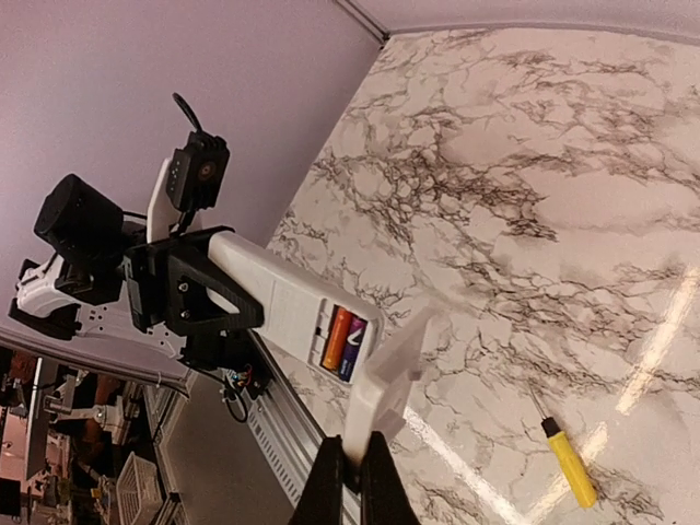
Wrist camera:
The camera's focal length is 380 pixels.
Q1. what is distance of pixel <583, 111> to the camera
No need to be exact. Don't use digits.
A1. Fifteen inches

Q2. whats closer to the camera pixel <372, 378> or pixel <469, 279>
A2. Pixel <372, 378>

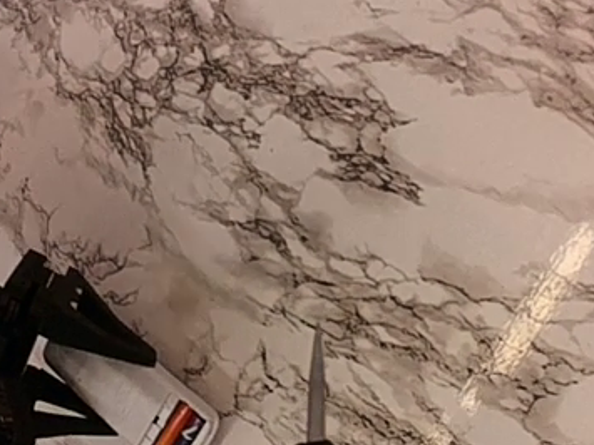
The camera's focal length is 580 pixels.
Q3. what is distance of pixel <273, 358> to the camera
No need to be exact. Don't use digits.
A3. Fourteen inches

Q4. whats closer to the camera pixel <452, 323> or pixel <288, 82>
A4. Pixel <452, 323>

